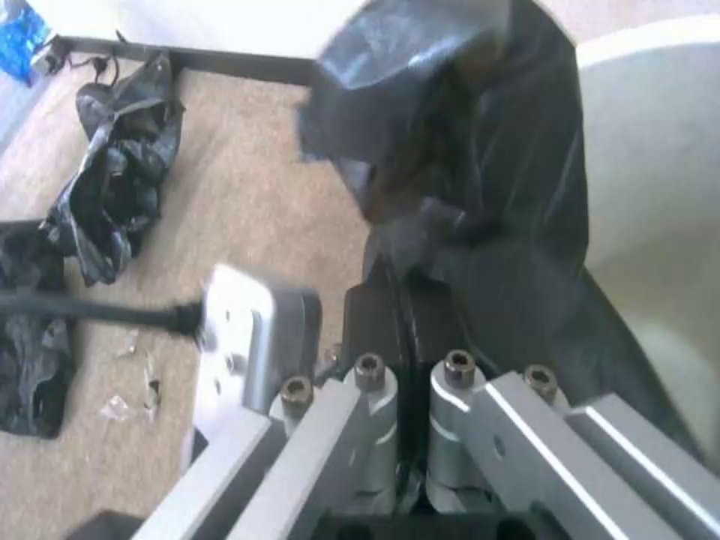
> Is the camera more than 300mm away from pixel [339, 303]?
yes
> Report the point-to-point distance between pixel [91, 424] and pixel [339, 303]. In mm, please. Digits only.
513
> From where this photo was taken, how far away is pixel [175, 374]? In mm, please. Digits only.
628
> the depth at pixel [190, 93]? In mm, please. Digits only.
917
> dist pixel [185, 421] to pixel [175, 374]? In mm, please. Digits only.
74
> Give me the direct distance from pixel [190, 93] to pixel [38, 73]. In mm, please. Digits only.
1007
